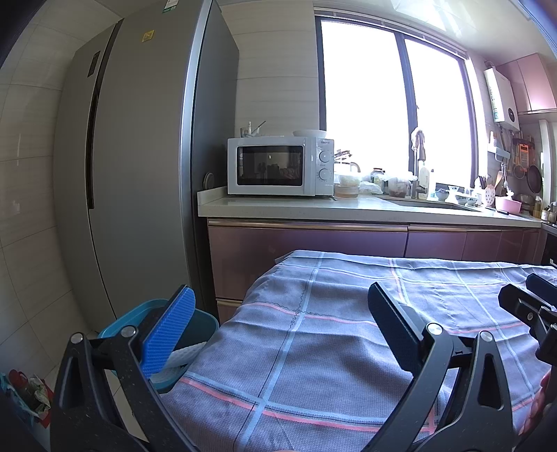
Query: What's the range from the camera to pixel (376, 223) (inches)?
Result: Close to 26.8in.
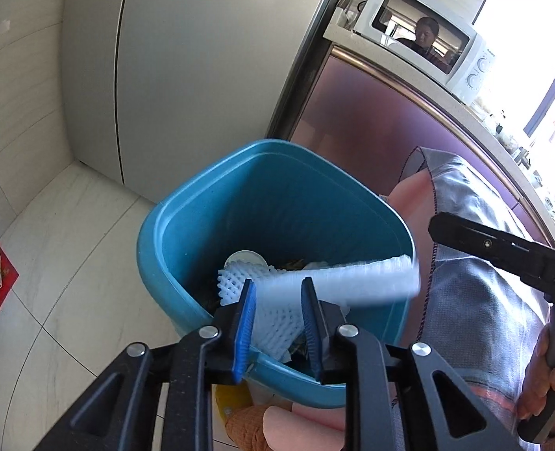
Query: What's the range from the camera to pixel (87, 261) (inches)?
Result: Close to 26.5in.
